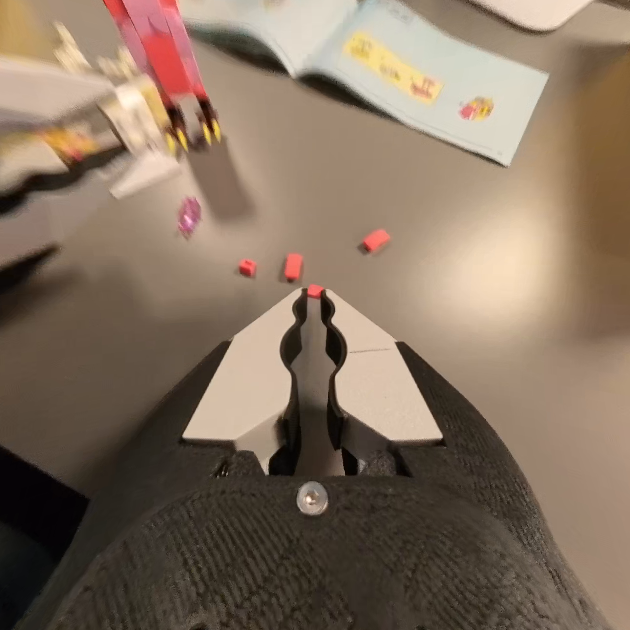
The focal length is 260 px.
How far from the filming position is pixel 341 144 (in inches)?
8.14

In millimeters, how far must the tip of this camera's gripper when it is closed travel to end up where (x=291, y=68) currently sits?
212

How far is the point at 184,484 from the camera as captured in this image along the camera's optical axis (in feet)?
0.183

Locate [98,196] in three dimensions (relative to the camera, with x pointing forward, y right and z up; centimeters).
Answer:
(12.0, -9.9, 5.4)

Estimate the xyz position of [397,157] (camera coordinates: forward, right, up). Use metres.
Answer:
(0.204, 0.064, 0.122)

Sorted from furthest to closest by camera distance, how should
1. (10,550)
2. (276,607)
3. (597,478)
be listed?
1. (10,550)
2. (597,478)
3. (276,607)

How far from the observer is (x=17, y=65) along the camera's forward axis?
8.6cm

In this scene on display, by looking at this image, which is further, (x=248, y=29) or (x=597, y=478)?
(x=248, y=29)

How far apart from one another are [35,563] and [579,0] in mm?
666

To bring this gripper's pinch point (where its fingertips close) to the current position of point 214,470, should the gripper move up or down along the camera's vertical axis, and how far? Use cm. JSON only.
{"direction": "down", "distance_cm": 4.8}

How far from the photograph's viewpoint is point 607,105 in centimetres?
22.7

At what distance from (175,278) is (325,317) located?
0.348ft

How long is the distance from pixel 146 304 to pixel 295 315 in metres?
0.109

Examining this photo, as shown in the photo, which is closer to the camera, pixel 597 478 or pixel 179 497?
pixel 179 497

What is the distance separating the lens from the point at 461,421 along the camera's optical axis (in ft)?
0.224

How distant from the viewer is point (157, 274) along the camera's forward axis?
169 mm

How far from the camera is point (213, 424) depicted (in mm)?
68

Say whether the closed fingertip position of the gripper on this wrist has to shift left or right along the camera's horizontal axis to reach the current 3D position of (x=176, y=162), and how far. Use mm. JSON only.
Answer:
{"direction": "left", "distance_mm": 102}

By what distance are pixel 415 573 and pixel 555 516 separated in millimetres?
147

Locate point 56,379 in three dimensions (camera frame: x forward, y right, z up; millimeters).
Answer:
(147, -144, -36)

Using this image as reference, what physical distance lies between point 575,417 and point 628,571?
2.62 inches

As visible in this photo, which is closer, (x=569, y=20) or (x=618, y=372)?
(x=618, y=372)

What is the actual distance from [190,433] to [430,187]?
21.4 centimetres

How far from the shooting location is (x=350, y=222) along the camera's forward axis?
0.184 m

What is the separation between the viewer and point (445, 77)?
23.3 centimetres

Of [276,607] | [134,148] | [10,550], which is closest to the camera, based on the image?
[276,607]

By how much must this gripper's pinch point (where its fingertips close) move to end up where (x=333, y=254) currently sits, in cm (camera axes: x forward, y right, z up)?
(2.3, 1.3, 2.7)
